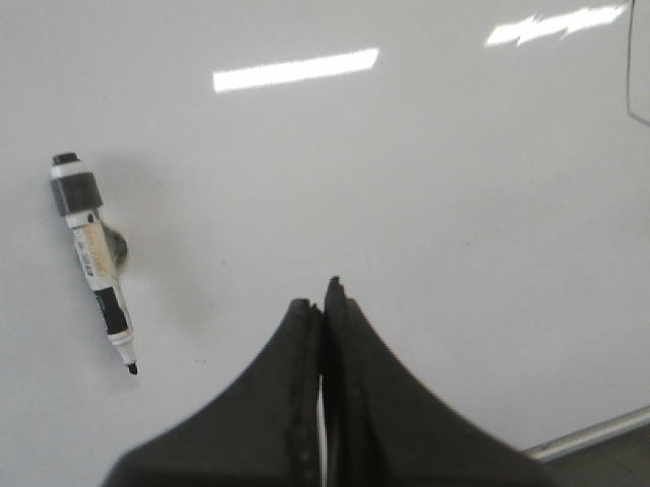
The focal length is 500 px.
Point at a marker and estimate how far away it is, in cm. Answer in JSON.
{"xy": [95, 259], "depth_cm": 29.5}
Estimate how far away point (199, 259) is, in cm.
33.6
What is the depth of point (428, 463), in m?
0.059
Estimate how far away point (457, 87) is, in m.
0.358
